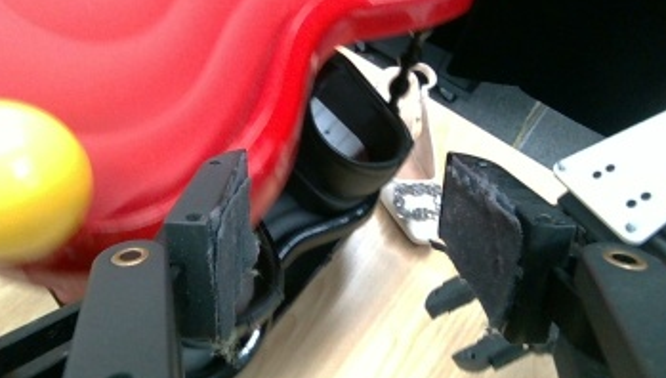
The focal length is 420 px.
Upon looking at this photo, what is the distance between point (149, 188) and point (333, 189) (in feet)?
0.585

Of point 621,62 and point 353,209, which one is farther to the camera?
point 621,62

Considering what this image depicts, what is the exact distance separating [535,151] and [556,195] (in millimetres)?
1080

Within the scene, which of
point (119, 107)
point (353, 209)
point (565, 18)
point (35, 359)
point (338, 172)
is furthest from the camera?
point (565, 18)

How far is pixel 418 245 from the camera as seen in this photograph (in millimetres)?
484

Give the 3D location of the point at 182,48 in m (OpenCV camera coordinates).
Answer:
(-0.070, -0.065, 0.185)

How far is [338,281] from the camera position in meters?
0.442

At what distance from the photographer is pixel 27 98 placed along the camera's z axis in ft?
0.515

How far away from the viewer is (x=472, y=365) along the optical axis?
25.1 cm

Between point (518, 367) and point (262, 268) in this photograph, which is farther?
point (518, 367)

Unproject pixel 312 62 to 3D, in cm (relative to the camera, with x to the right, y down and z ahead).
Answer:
(-0.9, -5.0, 16.3)

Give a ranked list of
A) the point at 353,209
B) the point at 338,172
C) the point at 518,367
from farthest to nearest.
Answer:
the point at 518,367 > the point at 353,209 > the point at 338,172

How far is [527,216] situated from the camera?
78 mm

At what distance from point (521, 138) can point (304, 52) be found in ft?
5.392

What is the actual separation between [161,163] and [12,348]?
11.5cm

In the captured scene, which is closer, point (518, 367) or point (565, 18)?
point (518, 367)

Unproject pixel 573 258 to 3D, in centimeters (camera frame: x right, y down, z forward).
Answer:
(4.3, 1.2, 7.7)

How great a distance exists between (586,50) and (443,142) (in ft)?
2.489

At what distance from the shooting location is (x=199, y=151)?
17.4cm

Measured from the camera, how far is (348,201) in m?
0.344

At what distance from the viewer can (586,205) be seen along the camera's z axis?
0.693 feet

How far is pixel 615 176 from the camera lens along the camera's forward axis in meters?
0.210
